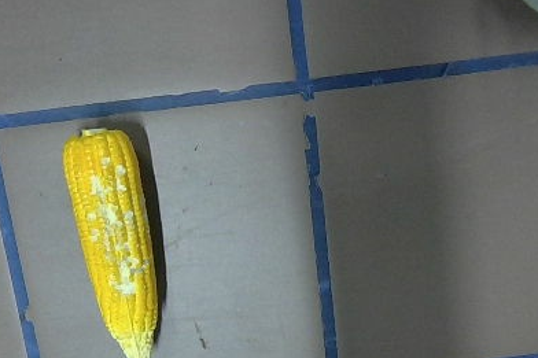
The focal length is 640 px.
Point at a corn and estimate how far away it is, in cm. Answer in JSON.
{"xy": [102, 173], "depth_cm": 43.1}
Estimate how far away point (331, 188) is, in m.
0.480
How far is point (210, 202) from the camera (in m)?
0.484
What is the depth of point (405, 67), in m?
0.459
